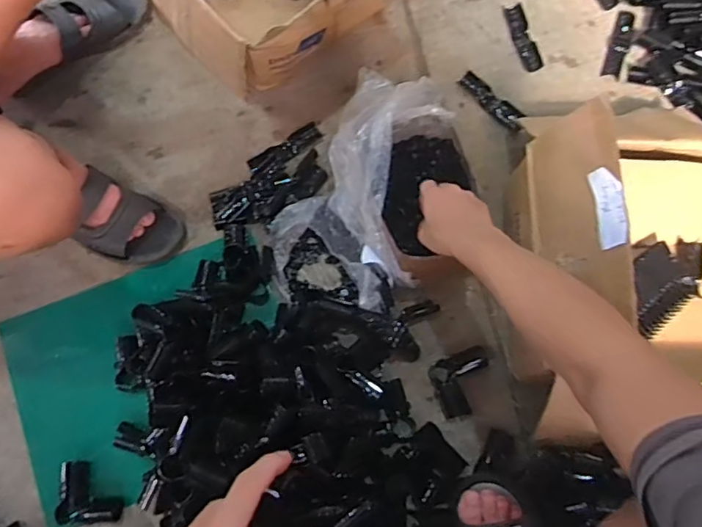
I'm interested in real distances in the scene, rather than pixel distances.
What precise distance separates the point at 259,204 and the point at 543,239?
41.8cm

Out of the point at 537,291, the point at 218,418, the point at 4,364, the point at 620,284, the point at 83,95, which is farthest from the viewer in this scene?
the point at 83,95

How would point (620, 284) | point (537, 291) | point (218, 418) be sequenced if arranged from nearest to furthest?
point (537, 291), point (620, 284), point (218, 418)

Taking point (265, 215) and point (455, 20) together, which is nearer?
point (265, 215)

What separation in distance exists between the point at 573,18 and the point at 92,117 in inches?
32.45

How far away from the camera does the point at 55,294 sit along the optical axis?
0.846 meters

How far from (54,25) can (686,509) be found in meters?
0.999

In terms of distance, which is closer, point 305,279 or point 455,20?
point 305,279

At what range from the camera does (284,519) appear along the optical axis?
2.281 ft

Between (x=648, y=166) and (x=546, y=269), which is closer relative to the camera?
(x=546, y=269)

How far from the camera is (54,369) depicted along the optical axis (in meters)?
0.798

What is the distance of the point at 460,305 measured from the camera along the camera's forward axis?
0.853 m

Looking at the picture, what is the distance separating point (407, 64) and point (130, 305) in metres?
0.596

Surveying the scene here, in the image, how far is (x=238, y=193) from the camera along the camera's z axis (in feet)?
2.865

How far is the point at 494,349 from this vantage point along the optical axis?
838mm

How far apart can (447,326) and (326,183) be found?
0.946 ft

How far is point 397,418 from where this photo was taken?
0.791 m

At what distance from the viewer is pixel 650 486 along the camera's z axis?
0.368m

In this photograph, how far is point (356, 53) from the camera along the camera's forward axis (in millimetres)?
963

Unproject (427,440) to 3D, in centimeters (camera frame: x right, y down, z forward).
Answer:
(10.4, 24.5, 78.6)

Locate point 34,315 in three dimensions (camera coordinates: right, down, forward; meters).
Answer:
(-0.476, 0.078, 0.816)

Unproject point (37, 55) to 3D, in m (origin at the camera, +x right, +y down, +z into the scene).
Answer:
(-0.494, -0.328, 0.858)

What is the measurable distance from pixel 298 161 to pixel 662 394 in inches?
24.30
